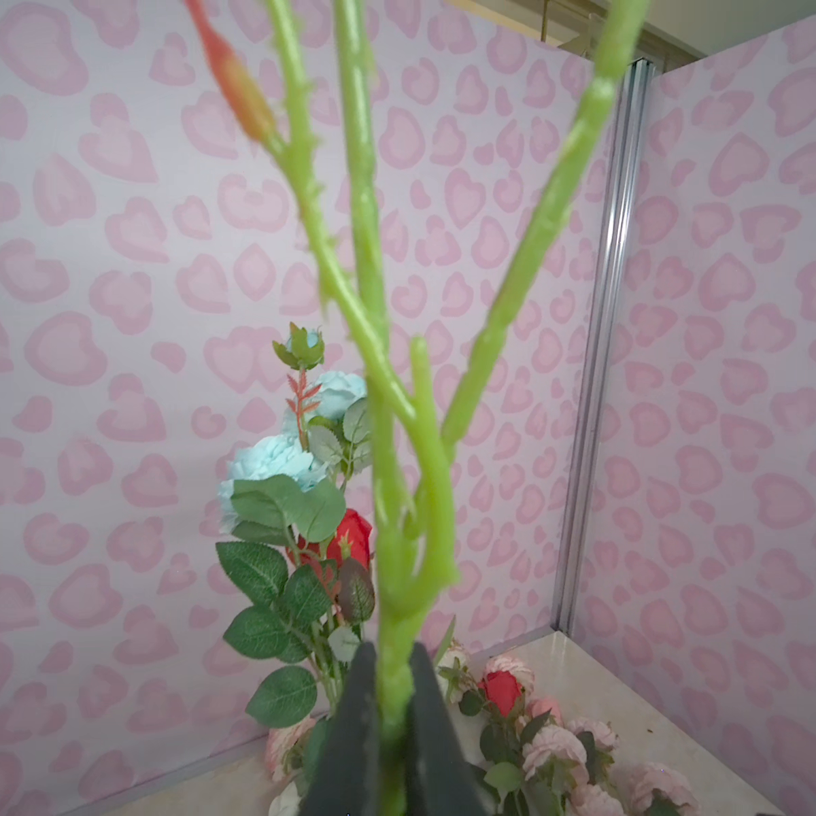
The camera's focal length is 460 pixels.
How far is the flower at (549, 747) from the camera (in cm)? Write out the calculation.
True size ≈ 6.8 cm
Edges: (523, 754), (579, 741)
Apparent size = sqrt((579 - 523)^2 + (754 - 741)^2) = 57 px
Depth = focal length * true size / apparent size = 460 * 6.8 / 57 = 54.9 cm
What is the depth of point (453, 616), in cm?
80.3
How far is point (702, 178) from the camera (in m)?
0.677
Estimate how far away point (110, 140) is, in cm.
46.7
